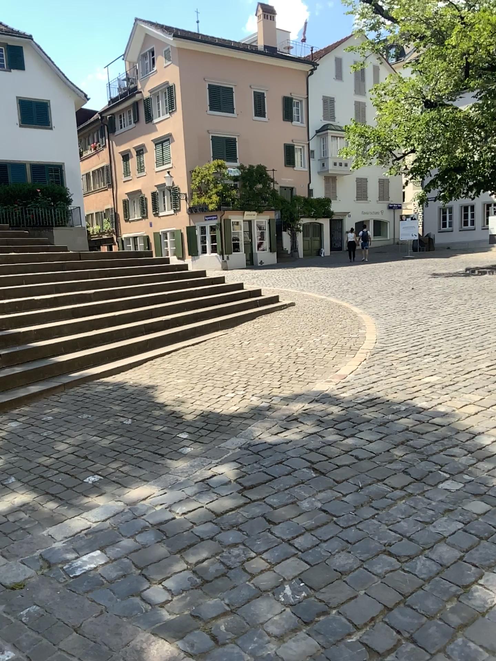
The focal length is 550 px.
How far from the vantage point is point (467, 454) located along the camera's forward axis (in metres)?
3.60

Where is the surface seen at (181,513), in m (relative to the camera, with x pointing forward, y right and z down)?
(3.03, -0.37, 1.02)

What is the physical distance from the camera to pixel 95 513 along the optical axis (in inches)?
122

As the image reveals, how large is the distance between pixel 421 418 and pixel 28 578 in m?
3.00

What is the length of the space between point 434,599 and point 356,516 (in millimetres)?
698

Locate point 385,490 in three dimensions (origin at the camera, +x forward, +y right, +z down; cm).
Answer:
(318, 78, 93)

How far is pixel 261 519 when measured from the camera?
2.93 m

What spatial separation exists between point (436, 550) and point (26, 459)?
109 inches

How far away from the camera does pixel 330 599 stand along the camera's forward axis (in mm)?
2275

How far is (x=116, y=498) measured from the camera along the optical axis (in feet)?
10.7

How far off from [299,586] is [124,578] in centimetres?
78

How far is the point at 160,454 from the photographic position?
12.8 feet

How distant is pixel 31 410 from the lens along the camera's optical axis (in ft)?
16.0

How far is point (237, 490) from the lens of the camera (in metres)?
3.28

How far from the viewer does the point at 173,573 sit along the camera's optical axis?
249 cm

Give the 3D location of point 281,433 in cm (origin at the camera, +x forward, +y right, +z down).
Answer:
(420, 25, 80)
